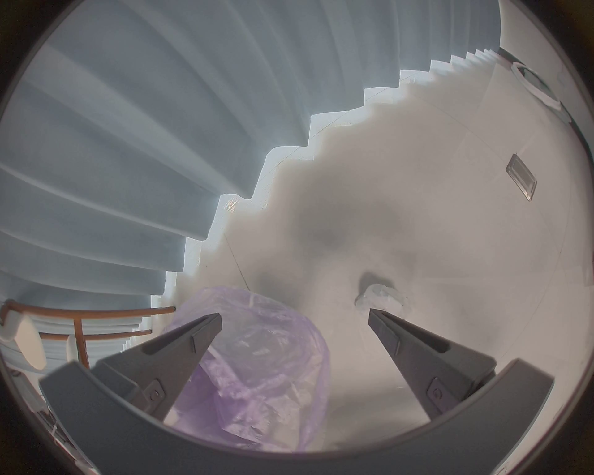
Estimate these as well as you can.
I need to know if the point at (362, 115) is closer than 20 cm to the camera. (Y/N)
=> N.
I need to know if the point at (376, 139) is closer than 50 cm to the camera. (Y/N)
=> Y.
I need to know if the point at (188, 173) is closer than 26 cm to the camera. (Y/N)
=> N.
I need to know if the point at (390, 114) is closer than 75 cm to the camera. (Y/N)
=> Y.
